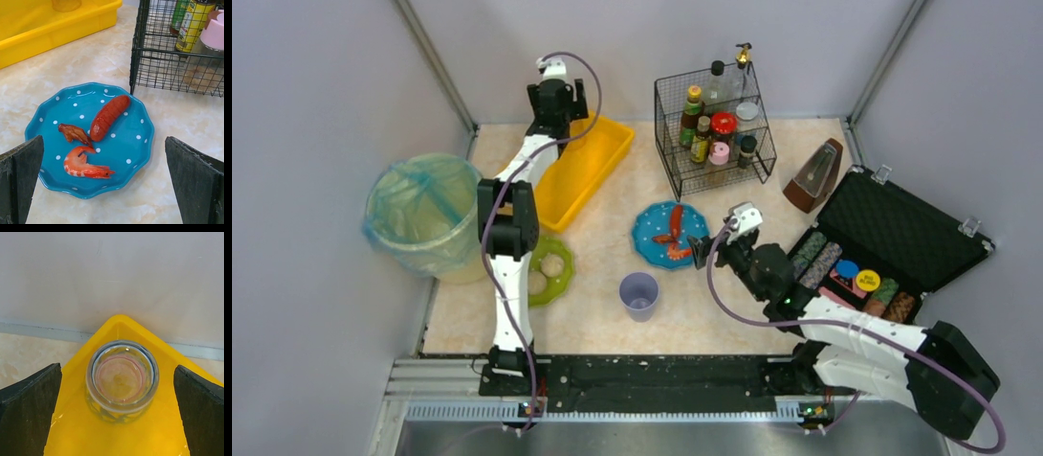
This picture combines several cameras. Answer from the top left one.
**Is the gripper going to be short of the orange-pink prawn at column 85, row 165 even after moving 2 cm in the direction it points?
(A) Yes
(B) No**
A

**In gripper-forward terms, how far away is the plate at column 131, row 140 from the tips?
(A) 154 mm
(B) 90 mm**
B

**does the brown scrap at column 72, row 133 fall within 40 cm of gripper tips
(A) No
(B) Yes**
B

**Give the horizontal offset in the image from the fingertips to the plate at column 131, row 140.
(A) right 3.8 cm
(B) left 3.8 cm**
A

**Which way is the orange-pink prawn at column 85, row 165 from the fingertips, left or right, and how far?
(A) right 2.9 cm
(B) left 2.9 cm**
B

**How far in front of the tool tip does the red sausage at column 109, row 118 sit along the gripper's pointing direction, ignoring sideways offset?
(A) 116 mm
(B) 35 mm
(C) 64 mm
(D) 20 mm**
A

